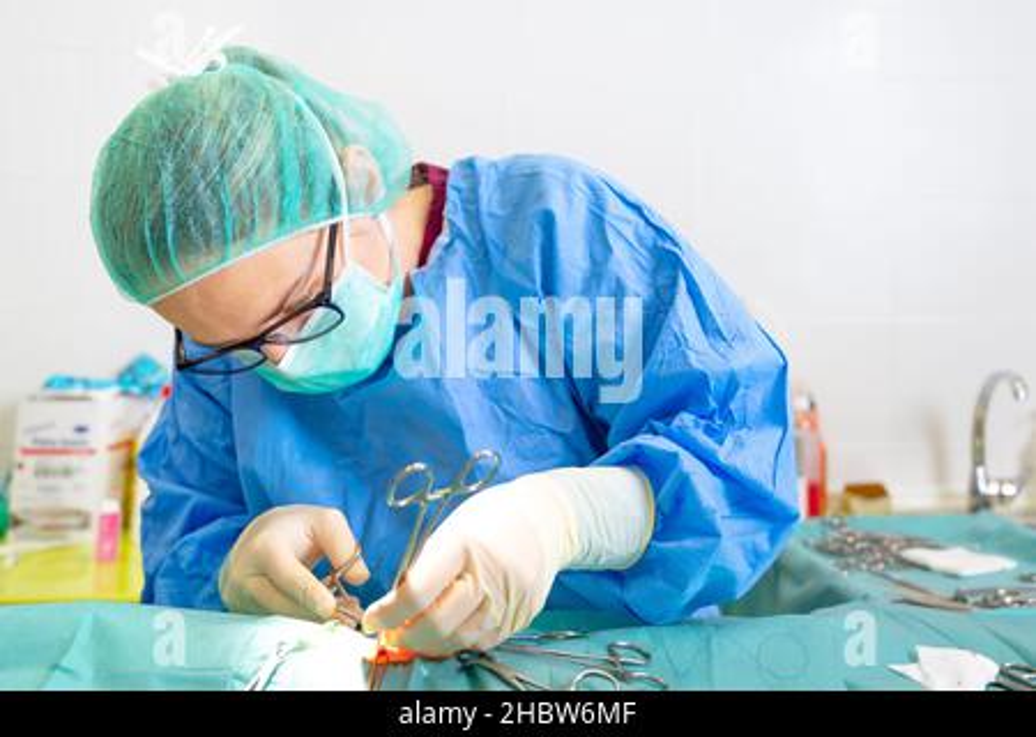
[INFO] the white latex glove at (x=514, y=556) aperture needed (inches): 3.6
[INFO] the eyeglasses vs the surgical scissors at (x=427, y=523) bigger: surgical scissors
